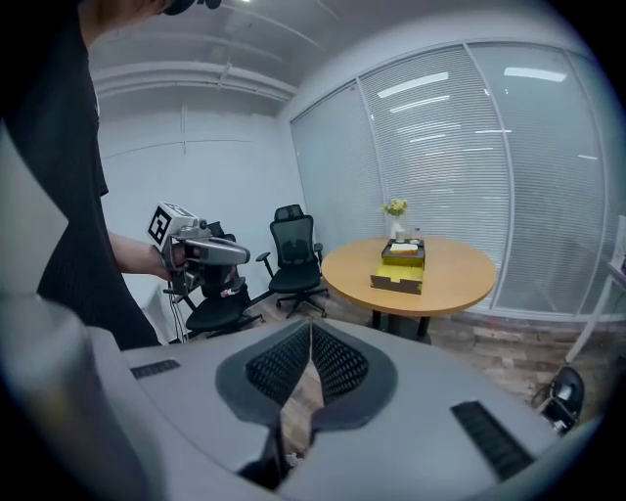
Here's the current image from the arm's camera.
Prompt: From the camera's point of view, which is nearer: the surface at column 399, row 197 or the surface at column 253, row 148?
Response: The surface at column 399, row 197.

Prompt: From where this photo was taken, how far away is the surface at column 238, row 139? Report lengths in feet.
Response: 5.1 feet.

Prompt: How far from the camera would you say the surface at column 363, row 194 is? Report lengths in feet.
Response: 4.7 feet.

Prompt: Is the surface at column 351, row 160 in excess of 10 feet from the lens? Reply YES or NO.
Response: NO.

